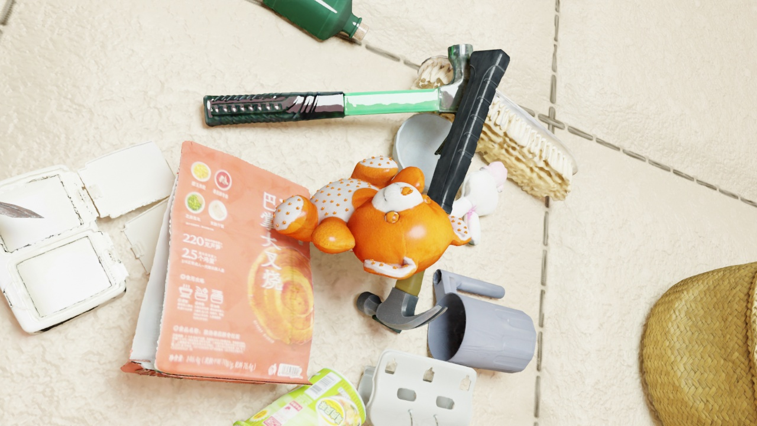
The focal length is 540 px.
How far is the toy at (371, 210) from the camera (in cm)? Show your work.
Edge pixels: (284, 235), (417, 168)
Actual span parallel to the image plane ≈ 15.2 cm
Span in pixels = √((417 - 284)² + (235 - 168)²) = 149 px
Distance from the camera = focal length · actual span / span in pixels = 540 · 15.2 / 149 = 55.1 cm
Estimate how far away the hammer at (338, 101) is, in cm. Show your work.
Edge pixels: (207, 124), (469, 72)
Actual span parallel to the image plane ≈ 31.3 cm
Span in pixels = √((469 - 207)² + (124 - 72)²) = 267 px
Distance from the camera = focal length · actual span / span in pixels = 540 · 31.3 / 267 = 63.3 cm
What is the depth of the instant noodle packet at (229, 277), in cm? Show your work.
Edge pixels: (214, 149), (214, 380)
Actual span parallel to the image plane ≈ 22.8 cm
Span in pixels = 380 - 149 = 231 px
Distance from the camera = focal length · actual span / span in pixels = 540 · 22.8 / 231 = 53.3 cm
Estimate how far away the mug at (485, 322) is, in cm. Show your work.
Edge pixels: (427, 331), (536, 331)
Actual span parallel to the image plane ≈ 13.4 cm
Span in pixels = 536 - 427 = 109 px
Distance from the camera = focal length · actual span / span in pixels = 540 · 13.4 / 109 = 66.4 cm
